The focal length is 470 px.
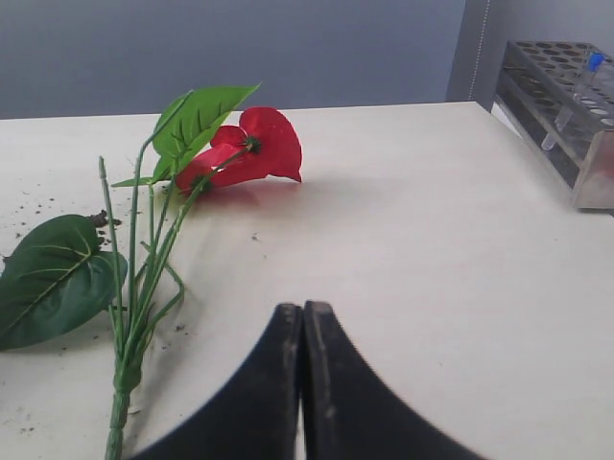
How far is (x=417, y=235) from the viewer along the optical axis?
449 millimetres

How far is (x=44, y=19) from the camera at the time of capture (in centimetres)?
87.5

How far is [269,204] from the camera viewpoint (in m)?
0.488

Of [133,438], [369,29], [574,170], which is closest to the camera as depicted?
[133,438]

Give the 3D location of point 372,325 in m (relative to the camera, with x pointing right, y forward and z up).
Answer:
(0.050, 0.357, -0.086)

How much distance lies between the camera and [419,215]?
0.477 metres

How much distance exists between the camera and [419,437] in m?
0.064

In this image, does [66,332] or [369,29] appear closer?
[66,332]

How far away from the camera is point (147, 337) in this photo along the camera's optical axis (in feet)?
1.069

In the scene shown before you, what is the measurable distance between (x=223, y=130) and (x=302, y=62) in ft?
1.958

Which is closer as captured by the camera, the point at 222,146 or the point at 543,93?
the point at 222,146

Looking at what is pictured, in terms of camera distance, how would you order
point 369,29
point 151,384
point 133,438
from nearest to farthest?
1. point 133,438
2. point 151,384
3. point 369,29

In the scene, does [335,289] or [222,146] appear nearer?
[335,289]

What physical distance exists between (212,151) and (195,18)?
1.830 ft

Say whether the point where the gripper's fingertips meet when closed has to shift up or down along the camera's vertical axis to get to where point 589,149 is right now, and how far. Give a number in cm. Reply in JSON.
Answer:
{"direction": "up", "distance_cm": 8.9}

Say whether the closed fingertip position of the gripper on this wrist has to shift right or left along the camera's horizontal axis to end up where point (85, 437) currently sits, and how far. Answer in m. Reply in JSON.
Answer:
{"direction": "left", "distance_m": 0.130}

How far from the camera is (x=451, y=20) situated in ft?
3.428

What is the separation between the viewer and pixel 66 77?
937 mm

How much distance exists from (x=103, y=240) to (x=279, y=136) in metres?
0.193

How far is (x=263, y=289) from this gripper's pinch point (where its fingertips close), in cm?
27.0

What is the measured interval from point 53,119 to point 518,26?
33.78 inches

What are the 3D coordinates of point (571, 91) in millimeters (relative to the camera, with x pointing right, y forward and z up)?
(279, 502, 126)

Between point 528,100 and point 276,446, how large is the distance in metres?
0.618

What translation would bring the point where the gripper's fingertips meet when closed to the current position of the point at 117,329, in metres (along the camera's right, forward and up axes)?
(-0.123, 0.193, -0.046)

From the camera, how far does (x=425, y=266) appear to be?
1.352 ft

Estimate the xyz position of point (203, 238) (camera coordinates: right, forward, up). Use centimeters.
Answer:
(-9.5, 44.2, -2.5)

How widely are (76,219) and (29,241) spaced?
0.032 m
